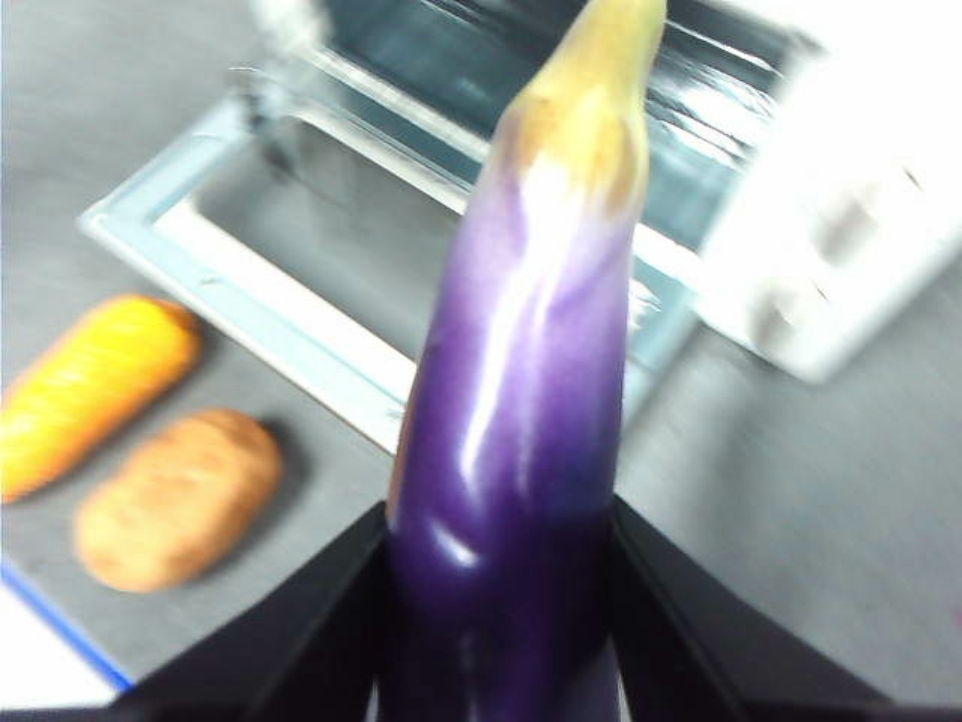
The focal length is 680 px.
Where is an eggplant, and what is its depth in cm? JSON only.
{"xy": [519, 408], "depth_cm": 8.8}
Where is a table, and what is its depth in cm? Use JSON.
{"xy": [122, 91], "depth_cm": 46.4}
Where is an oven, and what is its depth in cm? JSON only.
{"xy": [812, 226], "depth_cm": 26.4}
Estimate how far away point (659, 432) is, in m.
0.36
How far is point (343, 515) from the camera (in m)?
0.34
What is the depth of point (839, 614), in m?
0.33
